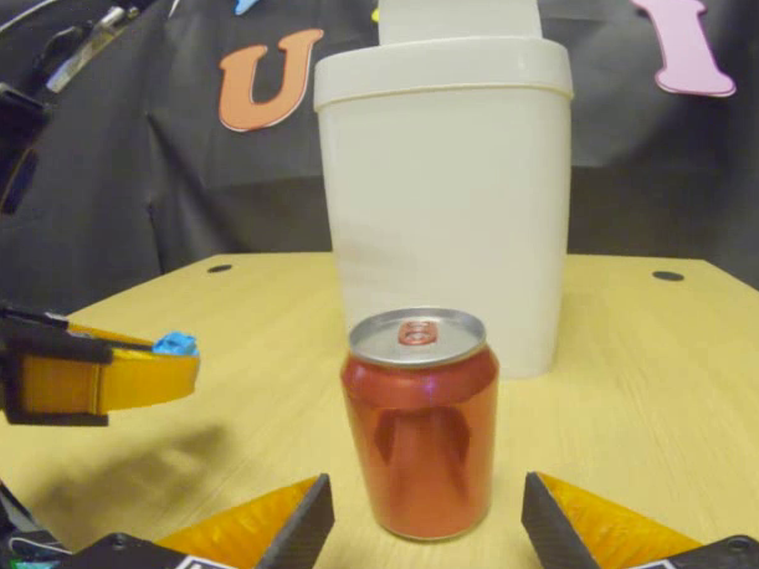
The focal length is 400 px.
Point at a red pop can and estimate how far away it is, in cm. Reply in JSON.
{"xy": [420, 423], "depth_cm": 14.0}
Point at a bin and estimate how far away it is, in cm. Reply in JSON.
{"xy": [445, 173], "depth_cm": 26.4}
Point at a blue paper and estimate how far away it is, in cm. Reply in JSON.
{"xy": [174, 343], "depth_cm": 20.4}
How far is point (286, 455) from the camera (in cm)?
23.4
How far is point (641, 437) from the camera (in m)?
0.234
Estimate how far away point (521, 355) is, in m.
0.322
